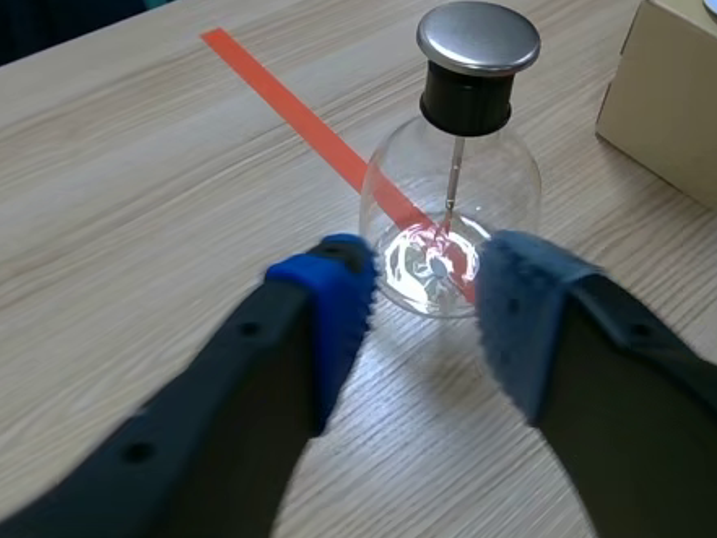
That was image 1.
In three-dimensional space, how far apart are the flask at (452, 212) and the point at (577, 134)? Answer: 0.182 m
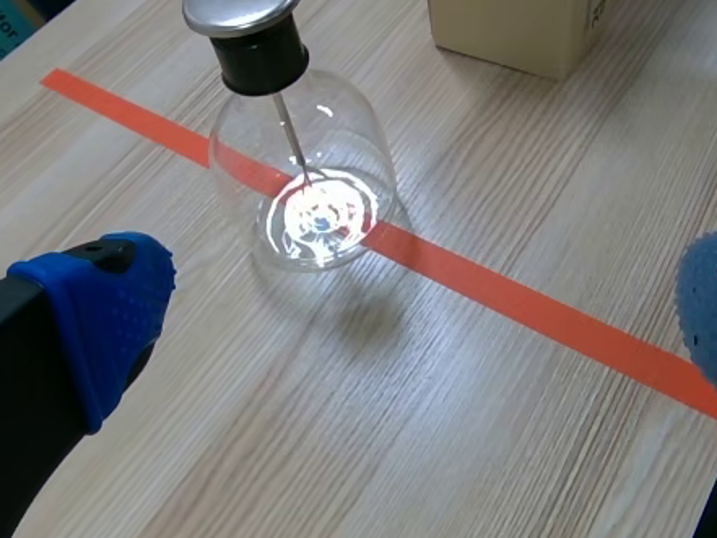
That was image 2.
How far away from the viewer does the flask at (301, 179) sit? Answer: 0.313 m
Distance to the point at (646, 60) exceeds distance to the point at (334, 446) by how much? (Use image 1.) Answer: 0.056 m
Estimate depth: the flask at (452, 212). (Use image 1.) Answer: 0.300 m
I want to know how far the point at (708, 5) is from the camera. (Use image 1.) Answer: 0.337 m
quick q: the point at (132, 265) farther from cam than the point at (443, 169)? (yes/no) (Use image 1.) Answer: yes
